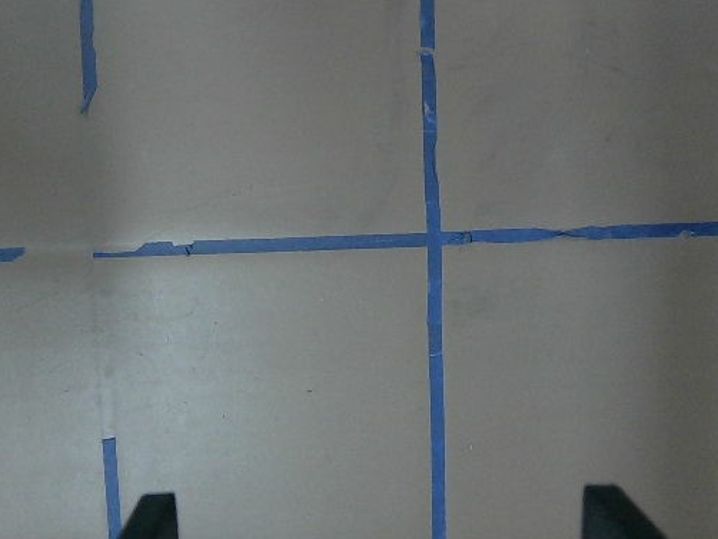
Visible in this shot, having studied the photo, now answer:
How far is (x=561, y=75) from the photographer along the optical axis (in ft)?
1.568

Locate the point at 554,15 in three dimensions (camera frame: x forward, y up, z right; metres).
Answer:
(0.474, 0.179, 0.137)

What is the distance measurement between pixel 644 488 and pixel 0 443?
1.600ft

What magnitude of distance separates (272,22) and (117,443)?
0.334 metres

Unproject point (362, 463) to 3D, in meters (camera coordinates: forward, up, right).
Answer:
(0.503, -0.146, 0.003)

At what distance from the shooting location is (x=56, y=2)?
469mm

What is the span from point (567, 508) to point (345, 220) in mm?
271

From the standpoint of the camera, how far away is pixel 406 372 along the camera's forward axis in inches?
19.55

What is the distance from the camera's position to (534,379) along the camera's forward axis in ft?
1.633

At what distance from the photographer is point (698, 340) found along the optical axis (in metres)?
0.496

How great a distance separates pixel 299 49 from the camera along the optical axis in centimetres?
47.4

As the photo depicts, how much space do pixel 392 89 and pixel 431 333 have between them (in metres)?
0.180

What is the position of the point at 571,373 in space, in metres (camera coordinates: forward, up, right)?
(0.498, -0.077, 0.156)

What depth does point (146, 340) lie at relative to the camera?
49.3cm

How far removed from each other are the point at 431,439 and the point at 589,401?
0.120 m

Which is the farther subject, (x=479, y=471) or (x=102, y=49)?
(x=479, y=471)

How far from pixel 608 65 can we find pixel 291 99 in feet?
0.741

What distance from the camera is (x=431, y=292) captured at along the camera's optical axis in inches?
19.34

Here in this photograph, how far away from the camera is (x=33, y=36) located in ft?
1.547
